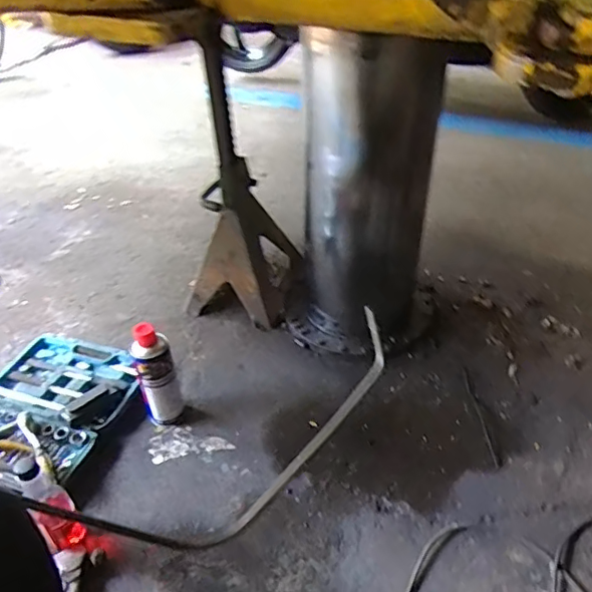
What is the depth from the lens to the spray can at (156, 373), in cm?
100.5
